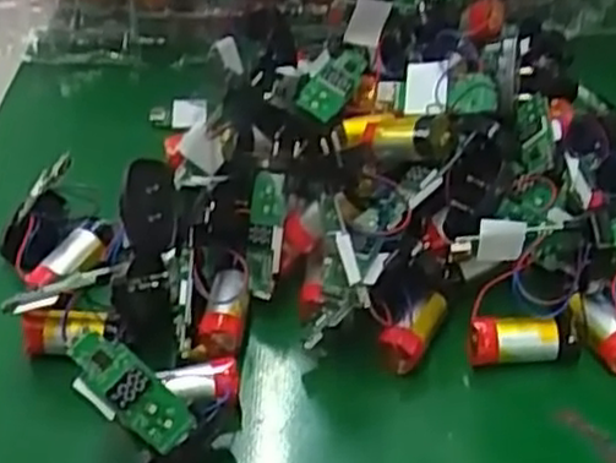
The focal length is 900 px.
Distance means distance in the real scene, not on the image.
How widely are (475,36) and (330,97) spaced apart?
0.095 m

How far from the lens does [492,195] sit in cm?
30.3

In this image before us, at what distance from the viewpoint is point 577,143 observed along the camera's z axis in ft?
1.160

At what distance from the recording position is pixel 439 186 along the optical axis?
1.012ft

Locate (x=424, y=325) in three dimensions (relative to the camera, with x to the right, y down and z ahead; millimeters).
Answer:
(39, 32, 304)

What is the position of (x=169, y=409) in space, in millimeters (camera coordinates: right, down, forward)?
(-41, 53, 266)

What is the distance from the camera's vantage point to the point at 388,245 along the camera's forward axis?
12.10 inches

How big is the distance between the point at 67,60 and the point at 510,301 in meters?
0.255

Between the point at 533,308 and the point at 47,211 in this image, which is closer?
the point at 533,308

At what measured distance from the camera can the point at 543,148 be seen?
0.340 metres

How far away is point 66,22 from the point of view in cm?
45.9

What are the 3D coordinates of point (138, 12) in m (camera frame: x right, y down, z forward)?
(-0.082, -0.106, 0.441)

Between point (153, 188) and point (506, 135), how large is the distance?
0.123 metres

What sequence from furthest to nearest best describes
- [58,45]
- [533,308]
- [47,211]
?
[58,45] > [47,211] > [533,308]

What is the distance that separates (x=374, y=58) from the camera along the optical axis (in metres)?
0.379

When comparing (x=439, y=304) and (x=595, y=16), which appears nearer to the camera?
(x=439, y=304)

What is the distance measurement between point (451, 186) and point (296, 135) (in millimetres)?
59

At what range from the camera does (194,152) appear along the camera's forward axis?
37.1 cm

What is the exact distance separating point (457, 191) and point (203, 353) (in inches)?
4.04

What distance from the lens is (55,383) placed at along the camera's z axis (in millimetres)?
324

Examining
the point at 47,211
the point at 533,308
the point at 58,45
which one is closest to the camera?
the point at 533,308

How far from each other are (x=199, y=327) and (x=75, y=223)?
71mm

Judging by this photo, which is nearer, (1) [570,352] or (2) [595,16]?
(1) [570,352]
